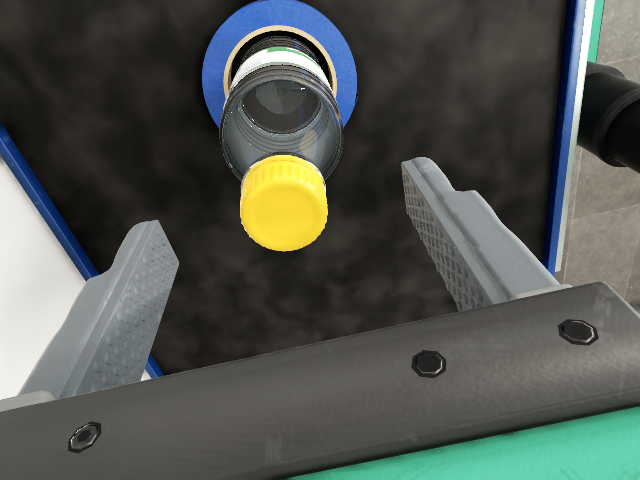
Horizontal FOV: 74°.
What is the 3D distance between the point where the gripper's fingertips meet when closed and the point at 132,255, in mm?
52

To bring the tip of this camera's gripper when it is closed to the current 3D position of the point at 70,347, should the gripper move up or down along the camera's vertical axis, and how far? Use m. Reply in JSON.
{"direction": "down", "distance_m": 0.034}

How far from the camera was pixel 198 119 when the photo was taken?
1.118 ft

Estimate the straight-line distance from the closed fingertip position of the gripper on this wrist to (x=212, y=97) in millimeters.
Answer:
194

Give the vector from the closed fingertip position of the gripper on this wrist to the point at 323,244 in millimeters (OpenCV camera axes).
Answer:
(16, 14, 264)

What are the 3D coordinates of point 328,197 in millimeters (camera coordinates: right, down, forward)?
(8, -39, 388)

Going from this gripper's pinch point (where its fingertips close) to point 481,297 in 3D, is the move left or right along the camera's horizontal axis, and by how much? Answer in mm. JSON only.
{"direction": "right", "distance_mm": 46}

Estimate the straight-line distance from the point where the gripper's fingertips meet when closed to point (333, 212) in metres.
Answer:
0.247

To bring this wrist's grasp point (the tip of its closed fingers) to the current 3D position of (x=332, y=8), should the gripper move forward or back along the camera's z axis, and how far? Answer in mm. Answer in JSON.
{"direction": "forward", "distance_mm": 154}

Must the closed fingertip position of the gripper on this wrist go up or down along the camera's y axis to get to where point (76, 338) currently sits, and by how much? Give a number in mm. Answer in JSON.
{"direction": "down", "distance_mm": 33}

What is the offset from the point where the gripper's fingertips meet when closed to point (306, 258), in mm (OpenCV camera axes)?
(-1, 28, 272)

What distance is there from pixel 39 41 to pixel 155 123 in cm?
9.1

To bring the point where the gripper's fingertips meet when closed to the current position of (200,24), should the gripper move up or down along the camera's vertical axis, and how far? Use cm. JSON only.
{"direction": "up", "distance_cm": 14.6}

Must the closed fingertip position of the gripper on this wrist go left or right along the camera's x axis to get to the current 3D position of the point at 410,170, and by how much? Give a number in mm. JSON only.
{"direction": "right", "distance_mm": 42}

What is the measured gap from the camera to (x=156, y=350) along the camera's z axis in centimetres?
47.5

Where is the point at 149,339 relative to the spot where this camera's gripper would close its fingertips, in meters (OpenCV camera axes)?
(-0.036, 0.038, -0.030)

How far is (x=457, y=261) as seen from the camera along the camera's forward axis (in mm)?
101

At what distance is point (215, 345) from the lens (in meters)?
0.478

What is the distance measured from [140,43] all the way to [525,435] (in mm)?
344

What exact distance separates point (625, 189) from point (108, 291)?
6.125ft
